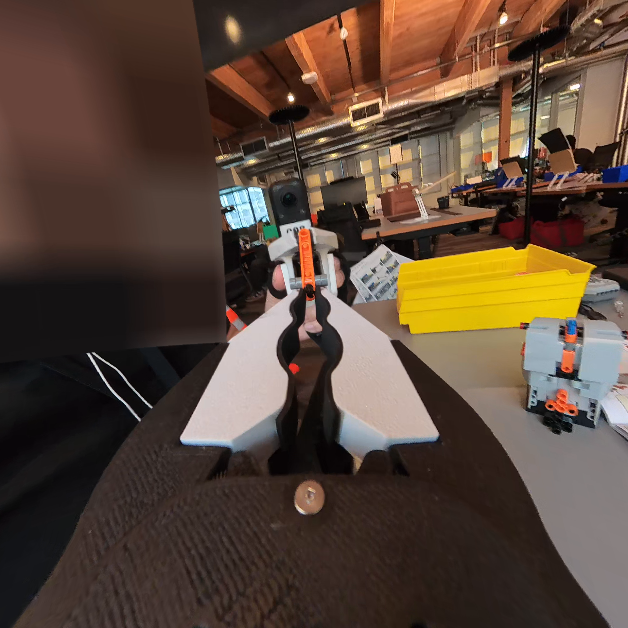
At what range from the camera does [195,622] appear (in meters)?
0.04

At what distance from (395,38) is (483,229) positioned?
11.596 feet

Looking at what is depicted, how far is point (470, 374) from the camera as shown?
39.1 centimetres

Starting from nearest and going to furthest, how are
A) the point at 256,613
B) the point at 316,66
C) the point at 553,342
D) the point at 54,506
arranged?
the point at 256,613
the point at 54,506
the point at 553,342
the point at 316,66

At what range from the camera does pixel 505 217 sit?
13.272ft

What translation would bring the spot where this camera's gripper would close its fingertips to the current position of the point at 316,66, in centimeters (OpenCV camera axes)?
(4.6, -442.6, 456.7)

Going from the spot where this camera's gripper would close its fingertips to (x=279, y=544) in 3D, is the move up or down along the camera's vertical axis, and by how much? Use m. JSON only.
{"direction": "down", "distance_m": 0.052}

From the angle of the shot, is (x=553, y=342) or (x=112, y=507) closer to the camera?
(x=112, y=507)

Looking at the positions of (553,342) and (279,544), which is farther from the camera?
(553,342)

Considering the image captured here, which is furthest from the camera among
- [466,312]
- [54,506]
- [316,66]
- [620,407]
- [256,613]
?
[316,66]

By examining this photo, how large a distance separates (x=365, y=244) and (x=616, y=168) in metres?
1.95

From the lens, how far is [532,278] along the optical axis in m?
0.43

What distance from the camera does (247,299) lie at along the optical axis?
3.63 meters

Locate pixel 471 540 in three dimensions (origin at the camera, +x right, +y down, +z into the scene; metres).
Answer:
(0.027, 0.038, 0.045)

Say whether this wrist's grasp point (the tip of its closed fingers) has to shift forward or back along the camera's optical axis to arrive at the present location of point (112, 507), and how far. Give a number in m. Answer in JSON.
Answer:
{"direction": "back", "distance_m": 0.101}

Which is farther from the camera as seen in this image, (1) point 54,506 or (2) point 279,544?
(1) point 54,506

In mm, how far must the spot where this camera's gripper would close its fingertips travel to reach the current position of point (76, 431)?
206

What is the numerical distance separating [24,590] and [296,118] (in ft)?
10.72

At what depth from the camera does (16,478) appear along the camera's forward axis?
0.16m

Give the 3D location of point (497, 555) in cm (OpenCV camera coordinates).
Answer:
(3.0, 3.9, 4.3)

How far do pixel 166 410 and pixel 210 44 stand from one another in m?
3.65

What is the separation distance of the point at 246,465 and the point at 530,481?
0.30 m

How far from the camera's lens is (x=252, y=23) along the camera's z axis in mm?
2337

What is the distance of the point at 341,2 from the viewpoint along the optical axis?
2.13 meters

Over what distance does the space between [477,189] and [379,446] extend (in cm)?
604.3

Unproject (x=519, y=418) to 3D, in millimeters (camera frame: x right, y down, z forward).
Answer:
(238, 120, 305)

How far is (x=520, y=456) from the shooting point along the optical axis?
0.863 ft
